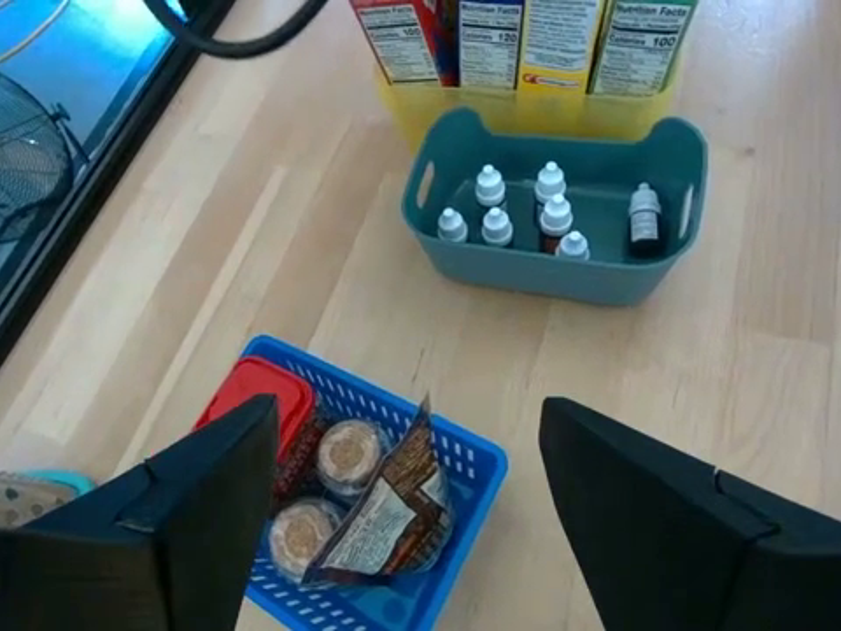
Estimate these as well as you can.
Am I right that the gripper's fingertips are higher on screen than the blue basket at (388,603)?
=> yes
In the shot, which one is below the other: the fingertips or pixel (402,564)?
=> pixel (402,564)
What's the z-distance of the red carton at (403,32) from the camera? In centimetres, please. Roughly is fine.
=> 35 centimeters
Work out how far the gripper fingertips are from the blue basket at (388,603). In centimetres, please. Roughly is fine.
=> 22 centimeters
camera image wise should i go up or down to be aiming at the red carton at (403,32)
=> up
